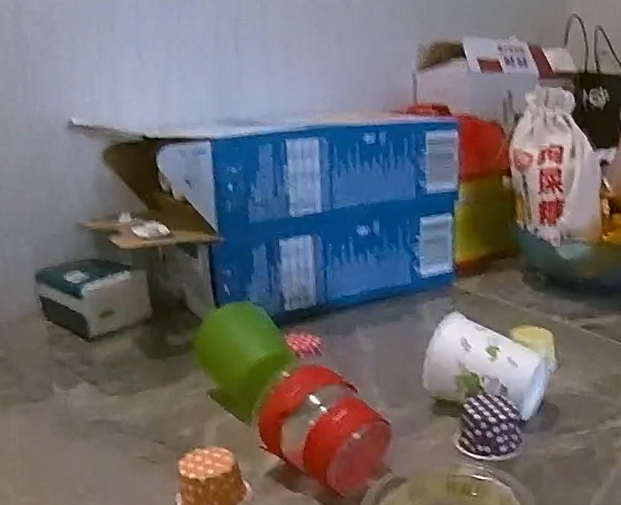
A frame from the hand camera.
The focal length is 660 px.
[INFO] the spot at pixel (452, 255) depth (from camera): 31.7 in
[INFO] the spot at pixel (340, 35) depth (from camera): 38.2 in
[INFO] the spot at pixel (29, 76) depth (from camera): 30.1 in
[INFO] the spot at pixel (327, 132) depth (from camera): 27.0 in
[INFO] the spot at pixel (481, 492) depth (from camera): 11.1 in
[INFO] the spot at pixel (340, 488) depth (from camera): 15.3 in
